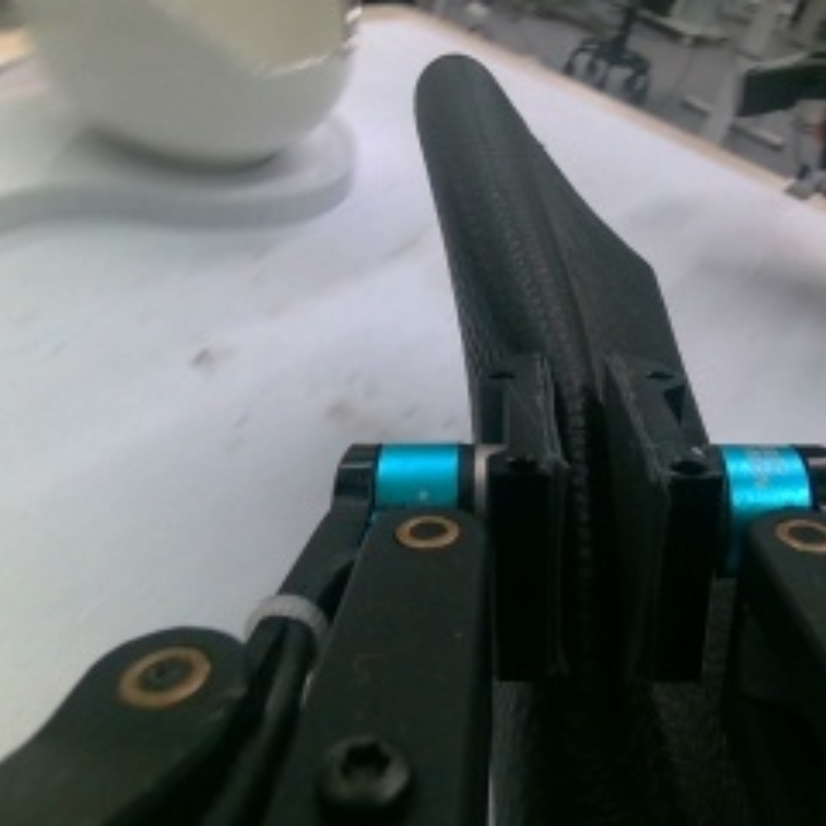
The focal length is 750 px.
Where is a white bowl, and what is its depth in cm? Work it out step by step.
Pixel: (201, 77)
Endpoints: (56, 82), (342, 82)
Size in the image = 342 - 56 = 286 px
Actual size ≈ 11.3 cm
Depth = focal length * actual size / size in the image = 750 * 11.3 / 286 = 29.6 cm
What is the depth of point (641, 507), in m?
0.087
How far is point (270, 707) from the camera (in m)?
0.061
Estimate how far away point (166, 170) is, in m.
0.327
